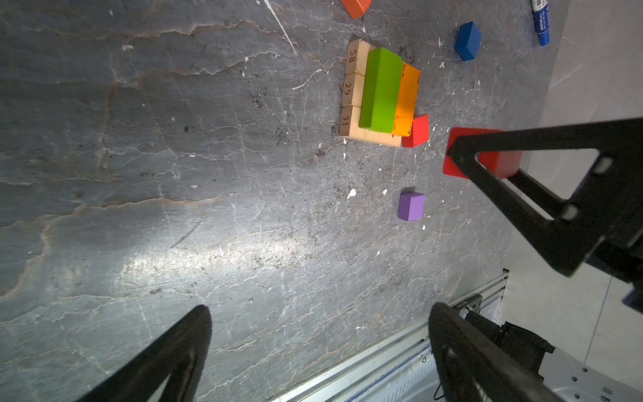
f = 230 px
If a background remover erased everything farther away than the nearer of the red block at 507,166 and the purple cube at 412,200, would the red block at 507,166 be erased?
no

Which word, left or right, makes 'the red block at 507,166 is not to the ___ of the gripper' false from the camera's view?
right

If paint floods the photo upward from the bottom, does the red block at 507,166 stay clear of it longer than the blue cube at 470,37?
no

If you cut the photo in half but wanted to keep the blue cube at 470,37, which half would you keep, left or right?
right

